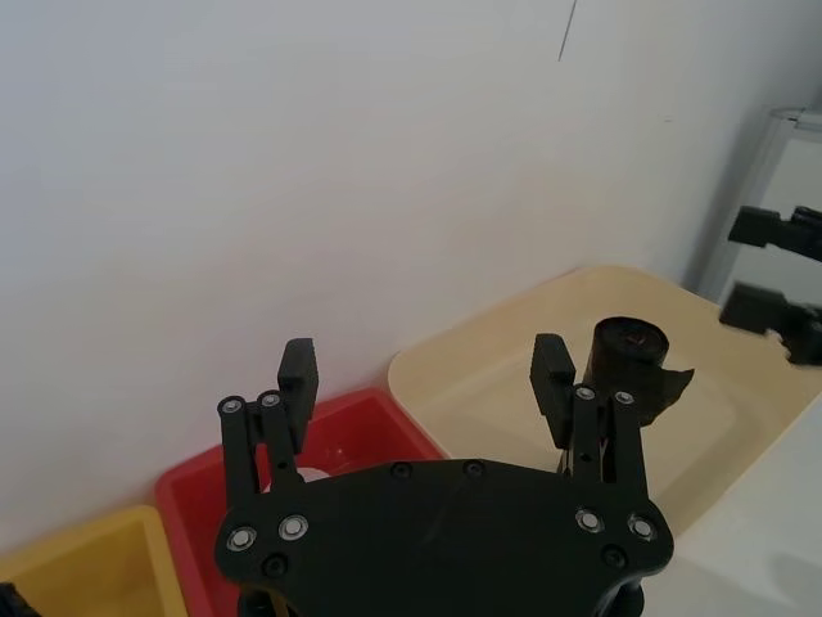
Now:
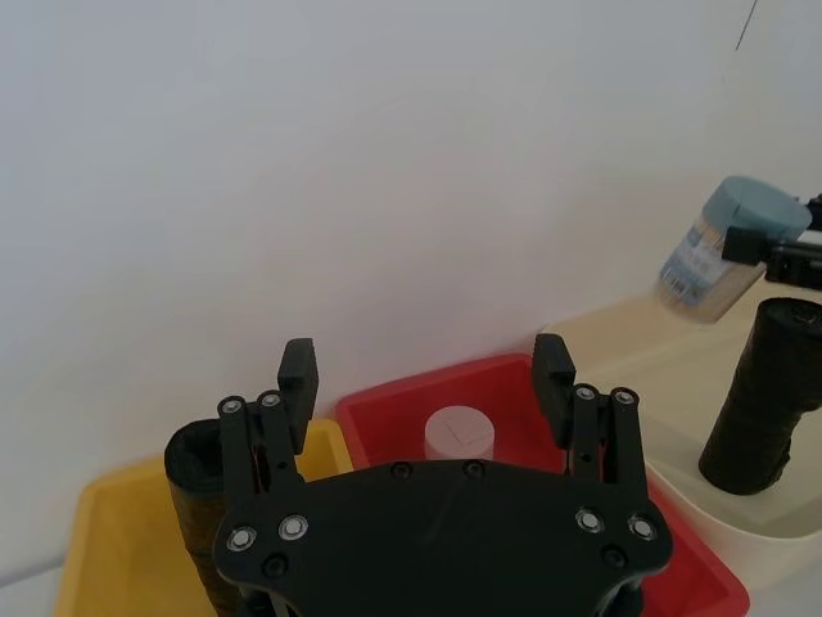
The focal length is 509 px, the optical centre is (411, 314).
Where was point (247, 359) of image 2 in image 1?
[23, 452]
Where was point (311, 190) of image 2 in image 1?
[77, 243]
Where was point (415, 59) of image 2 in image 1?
[195, 77]
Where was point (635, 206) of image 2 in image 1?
[477, 221]
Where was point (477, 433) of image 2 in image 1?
hidden
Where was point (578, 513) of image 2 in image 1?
on the gripper
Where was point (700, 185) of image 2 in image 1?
[539, 195]
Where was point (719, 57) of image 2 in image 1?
[544, 68]
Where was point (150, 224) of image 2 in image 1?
out of view
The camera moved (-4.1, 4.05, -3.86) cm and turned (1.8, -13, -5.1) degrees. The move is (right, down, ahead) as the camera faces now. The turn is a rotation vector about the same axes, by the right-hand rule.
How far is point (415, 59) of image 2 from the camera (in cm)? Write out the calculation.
Match in image 1: (195, 77)
Lens distortion: small
Without the rotation = (195, 77) rotated by (-1.8, 13, 5.1) degrees = (342, 98)
Parallax in x = 342 - 415 = -73 px
Pixels from centre = 342 - 411 = -69 px
Depth = (focal length * move right - pixels from centre * move ahead) / parallax = (509 * (-4.1) - (-69) * (-3.86)) / (-73) = (-2086.9 - 266.34) / (-73) = -2353.24 / (-73) = 32.2 cm
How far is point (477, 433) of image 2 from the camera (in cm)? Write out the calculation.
Match in image 1: hidden, so can't triangulate
Depth by eye ~ 36.5 cm
